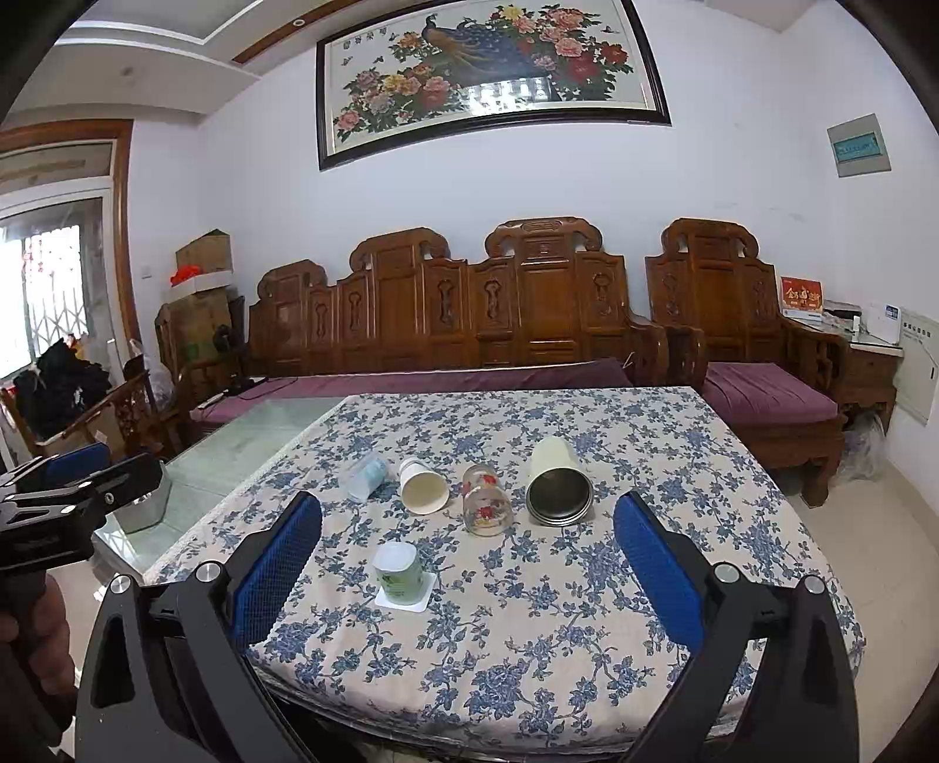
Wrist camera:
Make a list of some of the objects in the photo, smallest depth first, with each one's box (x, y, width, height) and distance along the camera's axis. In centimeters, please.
1. floral tablecloth: [147, 388, 717, 370]; 29.8 cm
2. white paper cup: [373, 541, 51, 64]; 34.1 cm
3. white square coaster: [374, 572, 63, 40]; 39.5 cm
4. clear glass cup: [462, 484, 52, 52]; 46.3 cm
5. white paper cup: [526, 437, 67, 89]; 48.3 cm
6. clear glass cup: [461, 463, 40, 34]; 50.2 cm
7. white paper cup: [399, 457, 51, 58]; 51.5 cm
8. wooden sofa: [249, 217, 454, 169]; 150.7 cm
9. cardboard box: [158, 288, 74, 79]; 162.7 cm
10. cardboard box: [176, 229, 56, 45]; 174.7 cm

